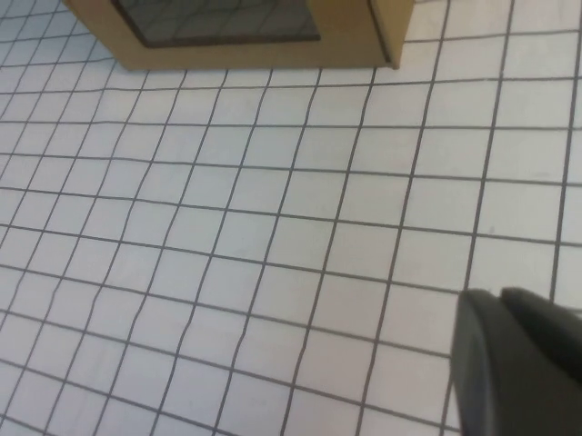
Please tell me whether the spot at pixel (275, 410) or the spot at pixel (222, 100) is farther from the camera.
I'd go with the spot at pixel (222, 100).
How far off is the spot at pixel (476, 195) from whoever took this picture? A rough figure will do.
I'd say 364 millimetres.
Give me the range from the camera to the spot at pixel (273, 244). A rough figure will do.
Looks like 414 millimetres.
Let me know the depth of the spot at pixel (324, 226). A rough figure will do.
The camera is 402 millimetres from the spot at pixel (324, 226).
